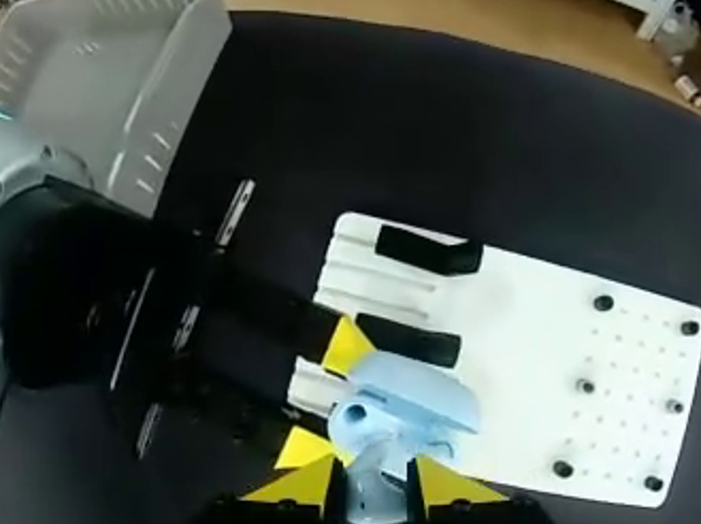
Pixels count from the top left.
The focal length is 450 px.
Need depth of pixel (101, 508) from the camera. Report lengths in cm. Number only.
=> 30
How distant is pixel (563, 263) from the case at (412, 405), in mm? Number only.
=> 212
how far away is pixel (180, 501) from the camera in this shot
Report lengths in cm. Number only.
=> 30
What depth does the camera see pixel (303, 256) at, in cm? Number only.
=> 33
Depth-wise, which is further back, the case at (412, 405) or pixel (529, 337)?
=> pixel (529, 337)
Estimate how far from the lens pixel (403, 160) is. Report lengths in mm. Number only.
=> 333
